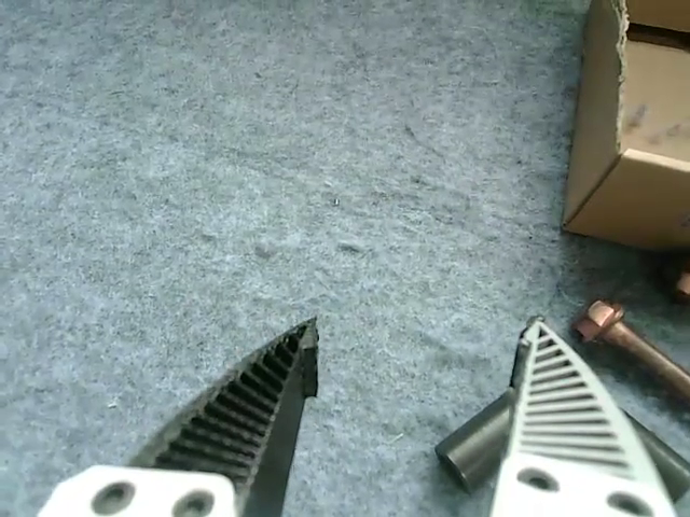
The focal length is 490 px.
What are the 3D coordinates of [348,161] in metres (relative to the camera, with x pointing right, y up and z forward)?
(0.002, 0.045, 0.227)

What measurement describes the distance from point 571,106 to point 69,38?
0.891ft

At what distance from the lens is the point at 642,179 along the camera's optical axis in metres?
0.165

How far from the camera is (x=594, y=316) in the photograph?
17.5 cm

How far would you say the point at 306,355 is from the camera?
0.120 metres

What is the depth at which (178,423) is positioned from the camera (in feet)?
0.295

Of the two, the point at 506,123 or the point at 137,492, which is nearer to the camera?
the point at 137,492

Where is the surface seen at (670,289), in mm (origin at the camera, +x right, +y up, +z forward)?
(128, -12, 193)

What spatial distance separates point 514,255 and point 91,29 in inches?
10.23

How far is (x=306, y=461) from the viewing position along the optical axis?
0.169 meters

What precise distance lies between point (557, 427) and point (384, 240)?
127 millimetres

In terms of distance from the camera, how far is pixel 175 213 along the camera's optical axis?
0.713 feet

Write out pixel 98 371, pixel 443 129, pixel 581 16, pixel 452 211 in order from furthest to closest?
pixel 581 16, pixel 443 129, pixel 452 211, pixel 98 371

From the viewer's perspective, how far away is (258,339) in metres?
0.189

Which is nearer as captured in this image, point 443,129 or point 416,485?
point 416,485

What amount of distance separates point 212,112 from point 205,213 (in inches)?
2.35

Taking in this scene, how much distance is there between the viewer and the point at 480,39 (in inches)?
10.29

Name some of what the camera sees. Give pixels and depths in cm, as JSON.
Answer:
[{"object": "sleeve", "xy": [474, 448], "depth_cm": 15.5}, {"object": "bolt", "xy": [636, 348], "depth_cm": 17.3}]
